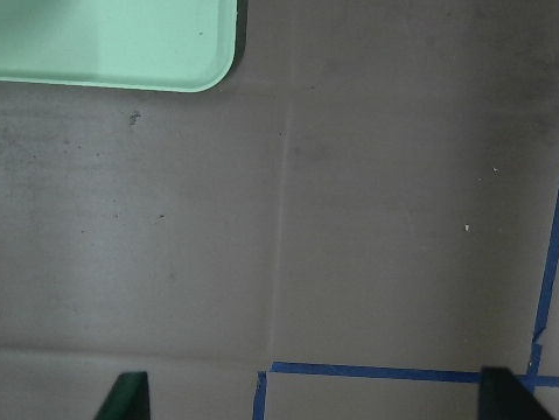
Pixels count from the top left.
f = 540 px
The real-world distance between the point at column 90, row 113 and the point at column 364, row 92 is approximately 21.8 centimeters.
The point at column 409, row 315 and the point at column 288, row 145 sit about 18.1 centimeters from each other.
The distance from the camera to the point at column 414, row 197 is 44.6 centimeters.
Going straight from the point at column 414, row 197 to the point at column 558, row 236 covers 12.8 centimeters.
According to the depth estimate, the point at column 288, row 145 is 43.4 centimeters from the camera.
